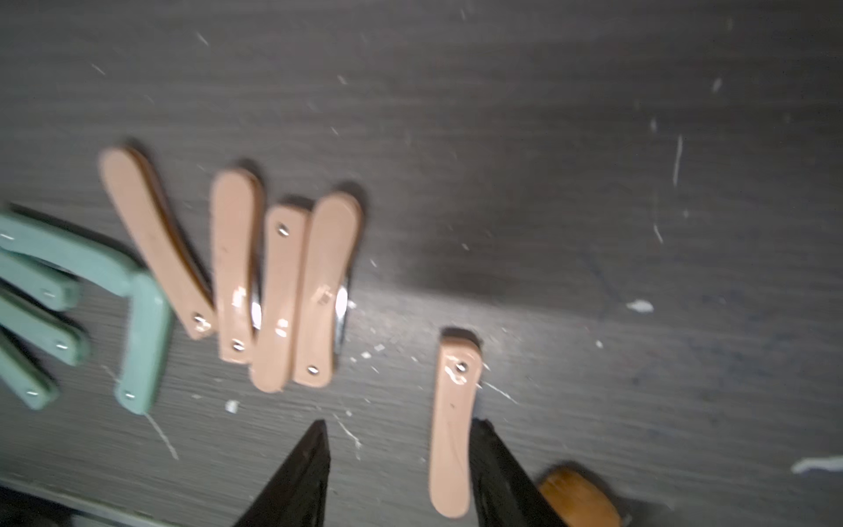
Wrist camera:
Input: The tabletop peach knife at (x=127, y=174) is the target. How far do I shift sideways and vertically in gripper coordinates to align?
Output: 14.8 cm to the left / 5.9 cm up.
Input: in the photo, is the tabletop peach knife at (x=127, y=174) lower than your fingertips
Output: No.
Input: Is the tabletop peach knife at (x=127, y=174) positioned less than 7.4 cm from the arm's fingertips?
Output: No.
